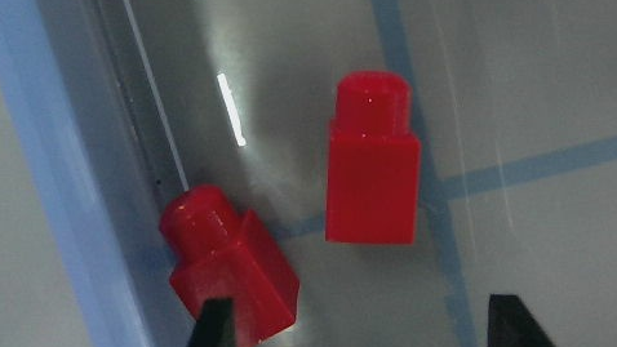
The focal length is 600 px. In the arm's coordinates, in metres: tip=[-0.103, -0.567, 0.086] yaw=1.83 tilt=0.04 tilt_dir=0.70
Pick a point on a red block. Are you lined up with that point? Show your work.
Red block: pixel (230, 258)
Going straight down, the gripper lands at: (347, 252)
Error right in the picture ~ -0.041 m
Error up in the picture ~ -0.004 m
Picture right, in the arm's axes = (cos(yaw), sin(yaw)) = (cos(1.83), sin(1.83)) = (-0.256, 0.967)
Picture up, in the arm's axes = (-sin(yaw), cos(yaw)) = (-0.967, -0.256)
Move = error right * picture right + error up * picture up = -0.041 * (-0.256, 0.967) + (-0.004) * (-0.967, -0.256) = (0.014, -0.039) m
Target = tip + move = (-0.103, -0.567) + (0.014, -0.039) = (-0.089, -0.606) m
Length of the move = sqrt(0.014**2 + (-0.039)**2) = 0.041 m
Lined up (within 0.02 m)? 0.041 >= 0.02, so no
